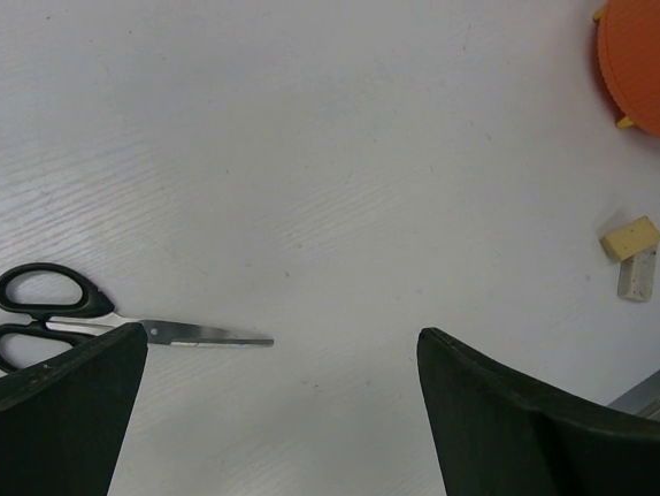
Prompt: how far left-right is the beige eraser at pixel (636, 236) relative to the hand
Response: Right: 25.6 centimetres

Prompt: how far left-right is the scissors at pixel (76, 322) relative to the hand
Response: Left: 11.9 centimetres

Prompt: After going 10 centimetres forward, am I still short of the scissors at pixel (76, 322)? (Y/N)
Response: N

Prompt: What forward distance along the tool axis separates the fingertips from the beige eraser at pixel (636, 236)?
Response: Approximately 15.4 centimetres

